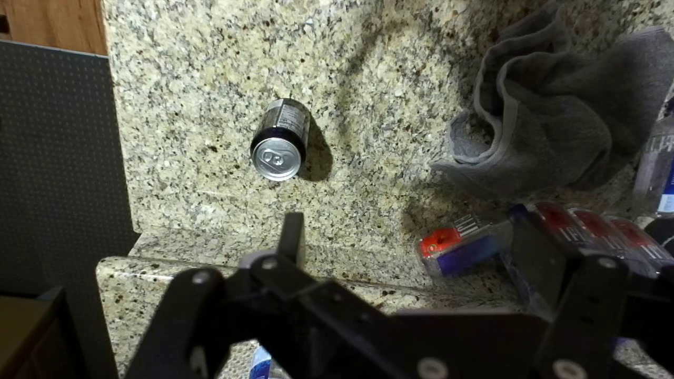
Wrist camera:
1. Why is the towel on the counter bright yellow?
The towel isn't yellow; it is grey.
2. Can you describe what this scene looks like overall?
A speckled granite surface holds a small can, a crumpled grey cloth and some clear plastic items with red and blue parts. Black gripper parts cover much of the bottom of the view. A dark textured surface and some brown wood are visible on the left.
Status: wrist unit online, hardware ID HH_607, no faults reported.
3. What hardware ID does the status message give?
HH_607
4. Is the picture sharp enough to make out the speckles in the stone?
Yes, the speckled pattern of the stone is easy to make out.
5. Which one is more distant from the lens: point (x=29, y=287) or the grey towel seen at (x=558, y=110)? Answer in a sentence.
Out of point (x=29, y=287) and the grey towel seen at (x=558, y=110), the one further from the camera is point (x=29, y=287).
